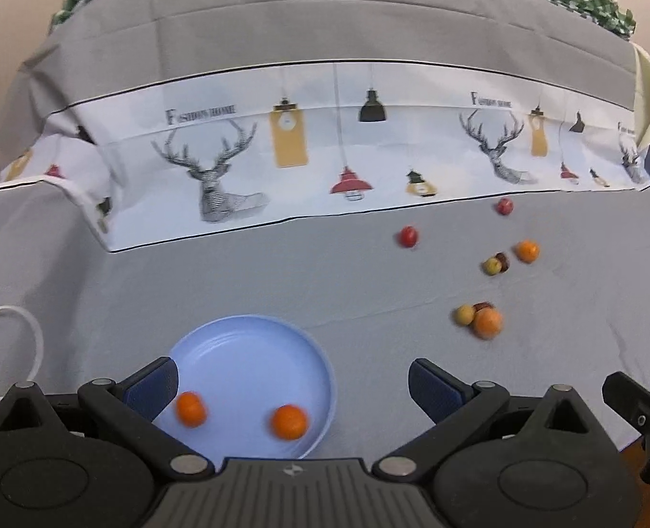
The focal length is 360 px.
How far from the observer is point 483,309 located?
1.413ft

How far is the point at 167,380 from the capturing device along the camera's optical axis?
120 mm

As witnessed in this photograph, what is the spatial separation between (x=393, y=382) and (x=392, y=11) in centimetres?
63.1

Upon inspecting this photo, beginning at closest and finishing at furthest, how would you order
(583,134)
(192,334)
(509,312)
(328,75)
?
(192,334) → (509,312) → (328,75) → (583,134)

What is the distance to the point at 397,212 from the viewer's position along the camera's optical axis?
0.604 m

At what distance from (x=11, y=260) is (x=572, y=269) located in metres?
0.835

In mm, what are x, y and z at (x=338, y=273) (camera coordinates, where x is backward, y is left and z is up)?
(-503, -19, -13)

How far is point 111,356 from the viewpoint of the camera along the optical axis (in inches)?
15.16

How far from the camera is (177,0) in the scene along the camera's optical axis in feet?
1.489

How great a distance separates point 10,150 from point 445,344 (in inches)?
34.97

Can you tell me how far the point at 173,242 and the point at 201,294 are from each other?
0.427 ft

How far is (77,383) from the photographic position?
34.3cm

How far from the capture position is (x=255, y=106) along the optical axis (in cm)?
58.5

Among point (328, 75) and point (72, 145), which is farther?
point (328, 75)

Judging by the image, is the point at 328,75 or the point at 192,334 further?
the point at 328,75

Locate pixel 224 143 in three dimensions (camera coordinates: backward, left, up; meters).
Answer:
(-0.598, 0.178, 0.219)

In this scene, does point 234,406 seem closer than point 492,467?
No

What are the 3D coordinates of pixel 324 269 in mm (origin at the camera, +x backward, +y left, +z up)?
(-506, 1, -8)

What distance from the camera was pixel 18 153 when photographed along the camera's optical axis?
509 mm

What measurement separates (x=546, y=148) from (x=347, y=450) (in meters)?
0.823

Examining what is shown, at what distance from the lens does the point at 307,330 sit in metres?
0.434

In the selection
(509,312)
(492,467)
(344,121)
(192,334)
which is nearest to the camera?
(492,467)

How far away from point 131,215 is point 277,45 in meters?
0.399
